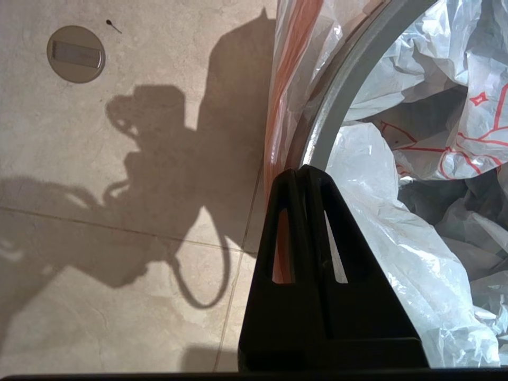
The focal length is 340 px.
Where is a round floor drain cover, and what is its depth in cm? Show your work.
Pixel: (76, 57)
Edge pixels: (57, 73), (95, 35)
Apparent size = √((95 - 57)² + (73 - 35)²) = 54 px
Physical size ≈ 5.8 cm
Depth = focal length × physical size / apparent size = 340 × 5.8 / 54 = 36.5 cm
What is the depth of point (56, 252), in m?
0.40
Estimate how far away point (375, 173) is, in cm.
16.8
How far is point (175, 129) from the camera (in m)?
0.39
